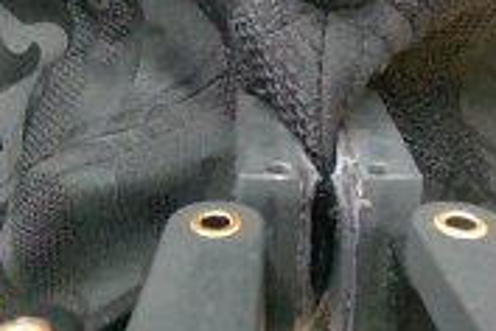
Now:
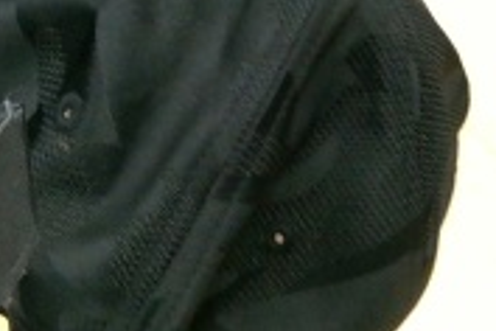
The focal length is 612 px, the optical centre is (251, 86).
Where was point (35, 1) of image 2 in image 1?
moved
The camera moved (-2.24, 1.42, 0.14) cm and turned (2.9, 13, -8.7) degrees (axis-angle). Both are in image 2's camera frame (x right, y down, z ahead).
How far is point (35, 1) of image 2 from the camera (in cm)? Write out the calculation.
Same point in image 1: it moved, so can't triangulate
Depth ≈ 13.7 cm
